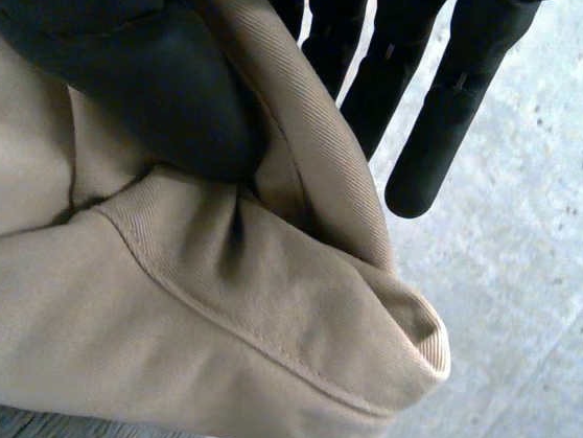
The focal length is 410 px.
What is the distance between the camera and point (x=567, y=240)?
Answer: about 25.1 inches
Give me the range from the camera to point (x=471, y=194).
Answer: about 24.1 inches
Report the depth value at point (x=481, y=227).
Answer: about 24.5 inches
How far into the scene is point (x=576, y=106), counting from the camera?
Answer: about 23.7 inches
